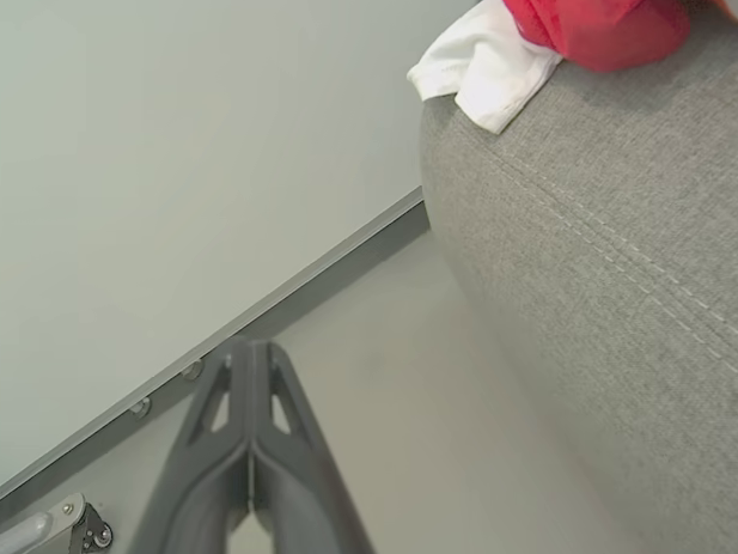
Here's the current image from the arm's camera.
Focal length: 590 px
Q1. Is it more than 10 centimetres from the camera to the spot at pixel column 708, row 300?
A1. yes

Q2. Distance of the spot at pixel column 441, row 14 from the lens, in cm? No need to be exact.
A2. roughly 63 centimetres

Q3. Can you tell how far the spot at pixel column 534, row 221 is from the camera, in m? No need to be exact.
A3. roughly 0.28 metres

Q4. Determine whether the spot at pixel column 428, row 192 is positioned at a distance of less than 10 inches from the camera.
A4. no

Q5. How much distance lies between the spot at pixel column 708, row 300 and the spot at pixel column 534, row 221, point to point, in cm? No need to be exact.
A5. roughly 9 centimetres

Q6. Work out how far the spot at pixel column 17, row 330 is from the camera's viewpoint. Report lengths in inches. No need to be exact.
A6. roughly 25 inches

